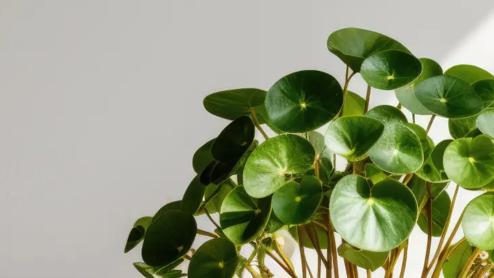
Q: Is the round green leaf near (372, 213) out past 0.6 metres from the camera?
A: yes
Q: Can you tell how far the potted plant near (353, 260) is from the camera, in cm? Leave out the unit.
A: 81.1
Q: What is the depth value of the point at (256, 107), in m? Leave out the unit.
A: 0.842
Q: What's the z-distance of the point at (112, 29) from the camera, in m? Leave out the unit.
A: 1.073
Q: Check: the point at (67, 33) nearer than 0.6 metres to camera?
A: no
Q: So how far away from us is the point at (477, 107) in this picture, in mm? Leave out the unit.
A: 790
